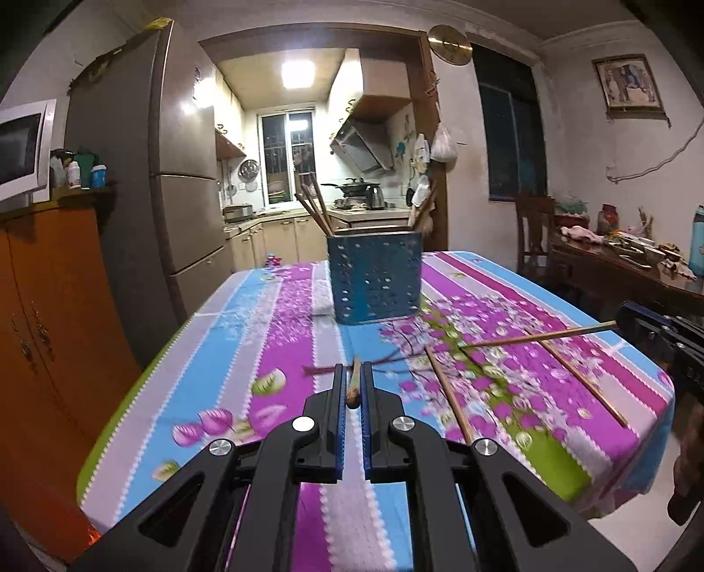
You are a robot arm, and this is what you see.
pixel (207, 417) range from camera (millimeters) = 250
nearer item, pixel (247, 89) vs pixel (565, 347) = pixel (565, 347)
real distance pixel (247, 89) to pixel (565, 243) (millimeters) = 3208
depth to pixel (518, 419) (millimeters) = 215
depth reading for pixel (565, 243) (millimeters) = 954
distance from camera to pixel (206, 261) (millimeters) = 1017
